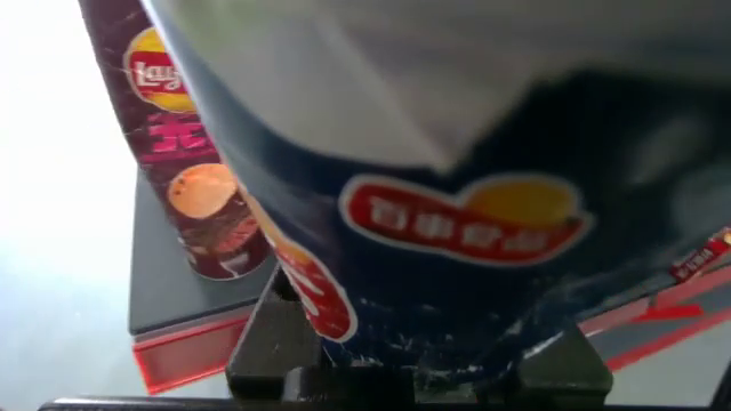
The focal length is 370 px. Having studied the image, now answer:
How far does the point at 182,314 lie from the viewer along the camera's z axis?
0.245 meters
